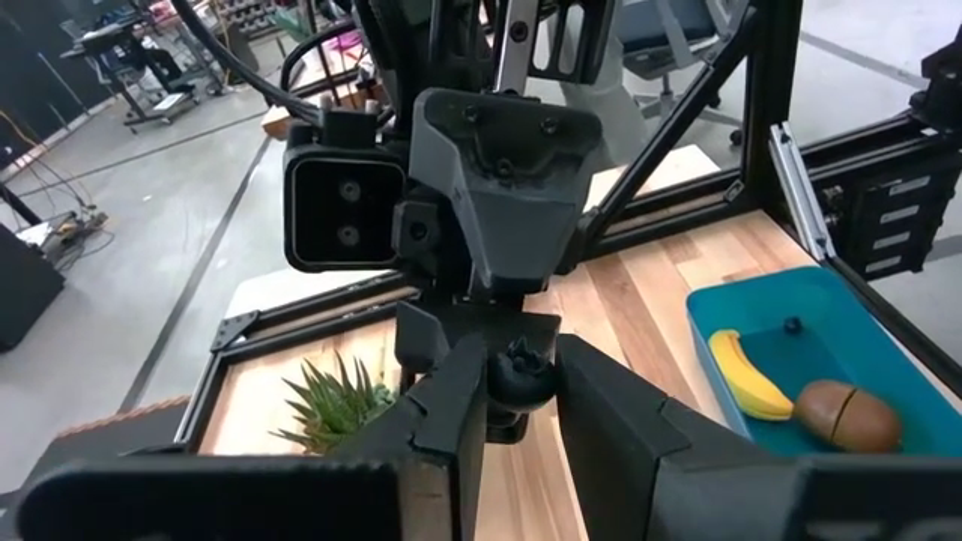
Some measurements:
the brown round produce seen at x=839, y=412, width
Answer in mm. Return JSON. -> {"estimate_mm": 44}
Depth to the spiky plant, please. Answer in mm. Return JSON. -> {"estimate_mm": 438}
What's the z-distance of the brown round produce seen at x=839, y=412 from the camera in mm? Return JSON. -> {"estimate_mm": 362}
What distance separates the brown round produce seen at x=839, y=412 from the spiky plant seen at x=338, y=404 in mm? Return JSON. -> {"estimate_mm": 405}
